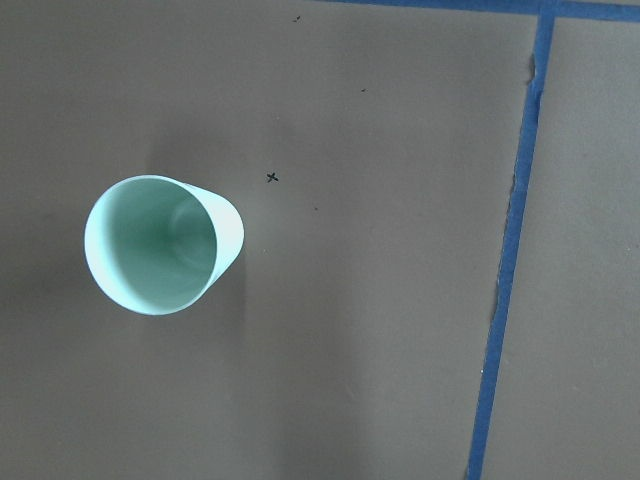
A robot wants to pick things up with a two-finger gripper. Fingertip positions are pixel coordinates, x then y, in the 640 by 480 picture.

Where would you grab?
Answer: [[152, 167], [193, 311]]

